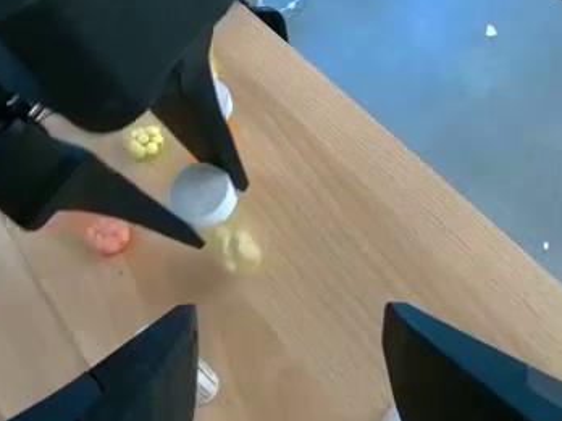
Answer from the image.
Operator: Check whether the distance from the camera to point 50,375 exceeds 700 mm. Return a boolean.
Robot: false
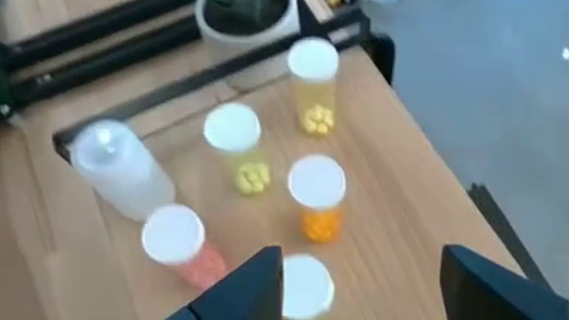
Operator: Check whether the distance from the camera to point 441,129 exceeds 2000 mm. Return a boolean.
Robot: false
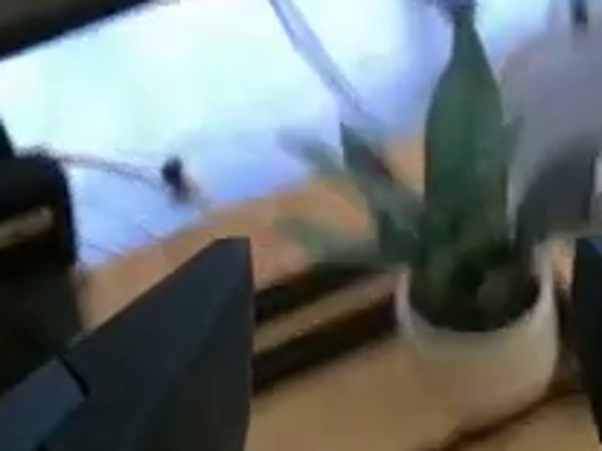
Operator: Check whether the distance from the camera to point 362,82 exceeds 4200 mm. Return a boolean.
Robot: false
